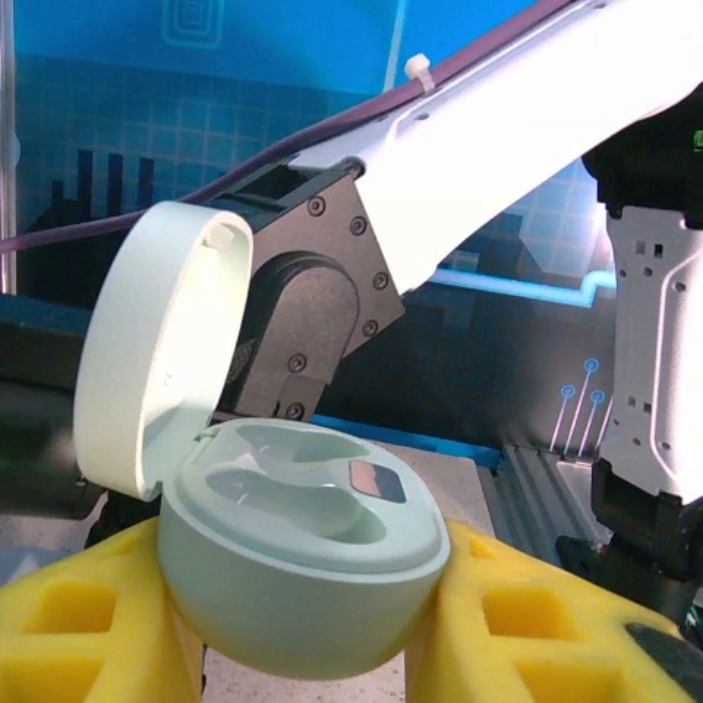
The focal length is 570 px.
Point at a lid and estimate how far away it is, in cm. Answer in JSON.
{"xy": [175, 387], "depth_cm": 10.0}
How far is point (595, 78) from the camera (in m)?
0.224
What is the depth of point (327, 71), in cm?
66.7
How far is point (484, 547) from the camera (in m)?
0.082
